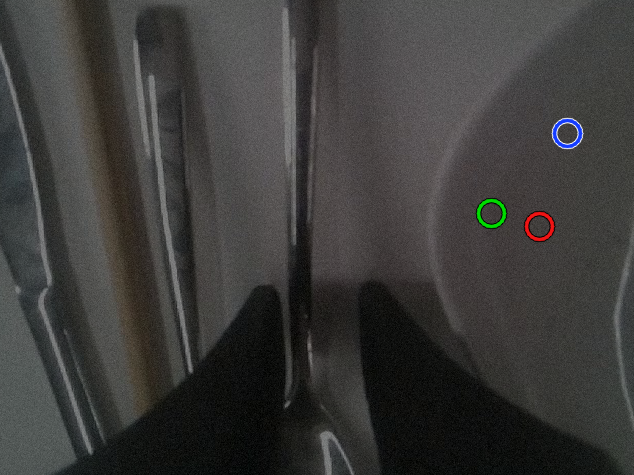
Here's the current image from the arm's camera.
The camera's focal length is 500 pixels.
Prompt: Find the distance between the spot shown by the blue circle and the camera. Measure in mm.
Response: 105 mm

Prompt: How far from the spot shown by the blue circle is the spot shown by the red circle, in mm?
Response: 21 mm

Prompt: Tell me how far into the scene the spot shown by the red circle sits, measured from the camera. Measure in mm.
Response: 112 mm

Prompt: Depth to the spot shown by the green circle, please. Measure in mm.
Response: 113 mm

